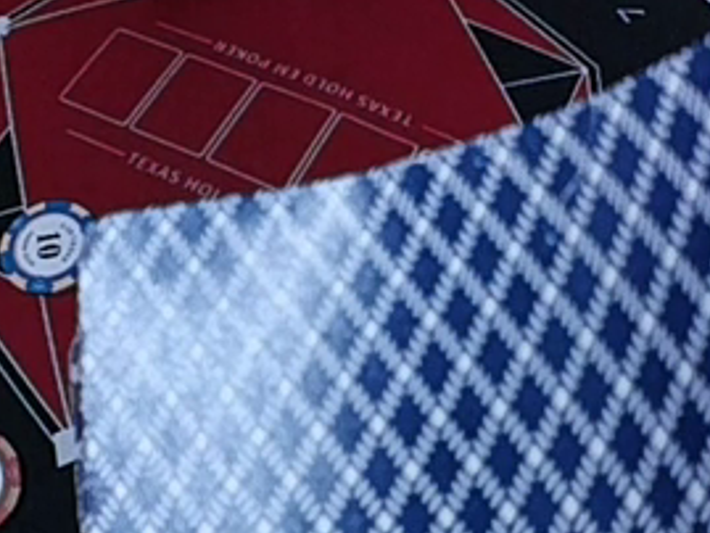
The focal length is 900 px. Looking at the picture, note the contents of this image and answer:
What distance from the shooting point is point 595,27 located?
39.9cm

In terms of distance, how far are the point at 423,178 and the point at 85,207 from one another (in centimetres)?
30.2

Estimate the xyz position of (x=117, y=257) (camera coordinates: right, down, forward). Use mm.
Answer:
(-17, -1, 63)

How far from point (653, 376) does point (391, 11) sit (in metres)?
0.37

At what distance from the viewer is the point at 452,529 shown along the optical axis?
5.1 centimetres

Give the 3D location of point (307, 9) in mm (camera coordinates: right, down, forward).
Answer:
(-22, -116, 394)

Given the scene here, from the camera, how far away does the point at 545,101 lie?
1.228 ft

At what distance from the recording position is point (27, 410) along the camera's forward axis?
0.30 metres

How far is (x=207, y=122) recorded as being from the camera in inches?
14.15

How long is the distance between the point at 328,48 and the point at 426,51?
42 millimetres

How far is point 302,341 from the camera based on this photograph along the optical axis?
5.7 cm

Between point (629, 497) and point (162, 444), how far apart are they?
31 millimetres

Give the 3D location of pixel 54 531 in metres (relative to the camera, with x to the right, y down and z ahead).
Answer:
(-0.100, 0.086, 0.277)

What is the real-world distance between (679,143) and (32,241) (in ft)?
1.02

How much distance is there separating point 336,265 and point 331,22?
350mm

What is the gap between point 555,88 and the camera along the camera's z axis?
379 millimetres

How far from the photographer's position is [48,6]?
39.1 cm

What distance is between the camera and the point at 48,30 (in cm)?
38.3
